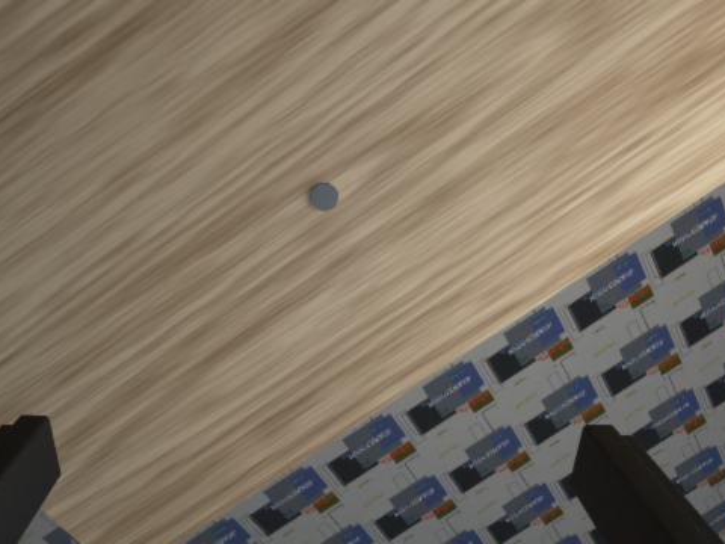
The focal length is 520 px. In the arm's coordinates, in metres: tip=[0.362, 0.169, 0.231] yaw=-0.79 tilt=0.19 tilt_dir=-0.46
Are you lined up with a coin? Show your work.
Coin: pixel (323, 197)
Going straight down, the gripper lands at: (250, 214)
Error right in the image ≈ 0.047 m
Error up in the image ≈ 0.011 m
Image right, in the arm's axes = (cos(yaw), sin(yaw)) = (cos(-0.79), sin(-0.79)) = (0.704, -0.710)
Image up, in the arm's axes = (-sin(yaw), cos(yaw)) = (0.710, 0.704)
Move = error right * image right + error up * image up = 0.047 * (0.704, -0.710) + 0.011 * (0.710, 0.704) = (0.041, -0.026) m
Target = tip + move = (0.362, 0.169) + (0.041, -0.026) = (0.403, 0.143) m
Distance to move = sqrt(0.041^2 + (-0.026)^2) = 0.049 m
Lined up (within 0.02 m)? 0.049 >= 0.02, so no
